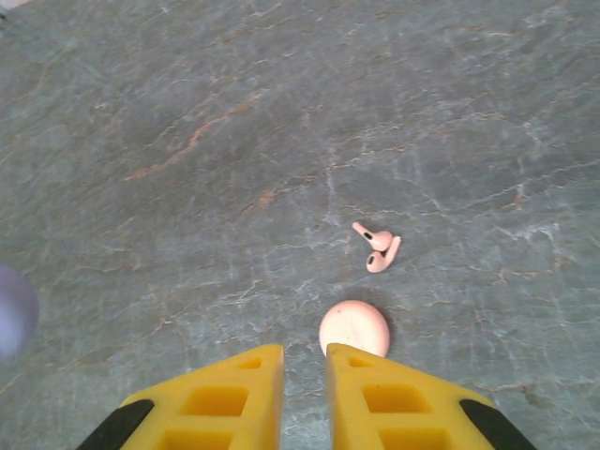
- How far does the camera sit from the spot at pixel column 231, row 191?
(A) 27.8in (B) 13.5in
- (B)
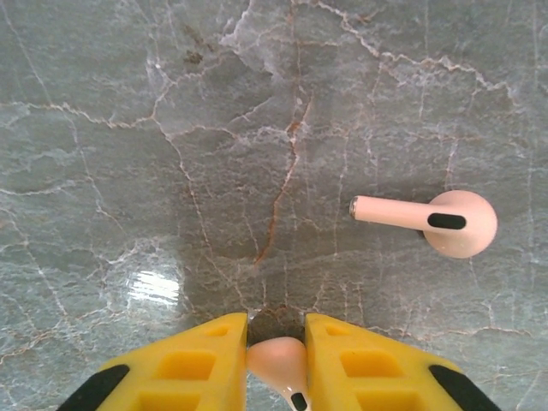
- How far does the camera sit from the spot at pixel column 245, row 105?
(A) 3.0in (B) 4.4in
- (A)
